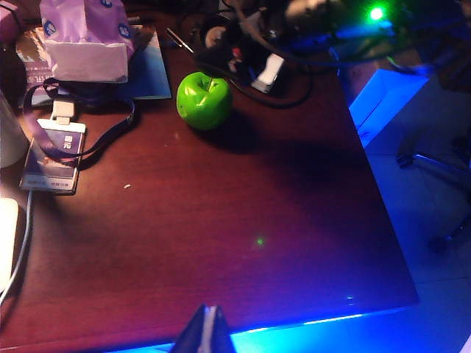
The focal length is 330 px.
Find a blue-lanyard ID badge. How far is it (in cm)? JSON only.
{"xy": [54, 154], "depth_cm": 42.8}
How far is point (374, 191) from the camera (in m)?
0.522
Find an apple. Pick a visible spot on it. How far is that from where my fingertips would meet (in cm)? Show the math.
Where the fingertips would meet: pixel (209, 311), depth ≈ 9.5 cm
Apple: pixel (204, 99), depth ≈ 45.1 cm
Ahead = object depth - fingertip depth = 45.1 - 9.5 = 35.6 cm
Right of the fingertips ≈ -4.2 cm
Down from the fingertips ≈ -14.3 cm
Total distance = sqrt(ahead^2 + right^2 + down^2) = sqrt(35.6^2 + (-4.2)^2 + (-14.3)^2) = 38.6 cm
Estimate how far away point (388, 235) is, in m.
0.488
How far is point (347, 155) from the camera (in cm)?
54.7
